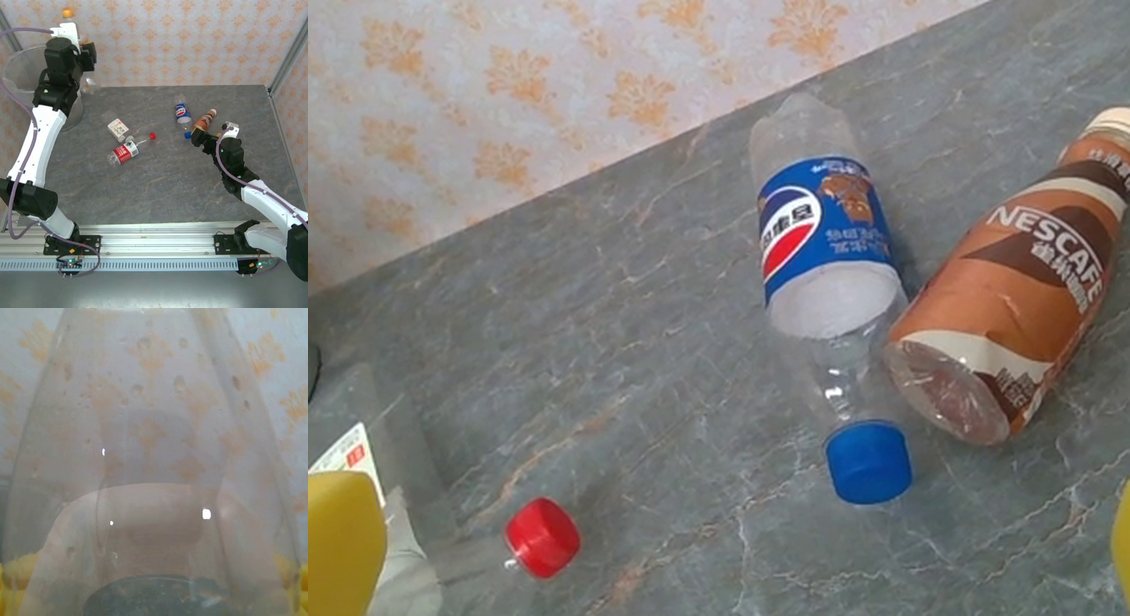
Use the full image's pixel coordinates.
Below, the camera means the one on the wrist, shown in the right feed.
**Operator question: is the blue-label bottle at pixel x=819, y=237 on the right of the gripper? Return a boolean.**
true

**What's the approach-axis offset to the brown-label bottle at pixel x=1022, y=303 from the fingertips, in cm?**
15.3 centimetres

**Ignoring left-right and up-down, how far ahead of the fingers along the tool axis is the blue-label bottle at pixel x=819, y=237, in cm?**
23.3 centimetres

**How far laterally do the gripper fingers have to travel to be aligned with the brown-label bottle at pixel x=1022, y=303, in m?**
0.097 metres right

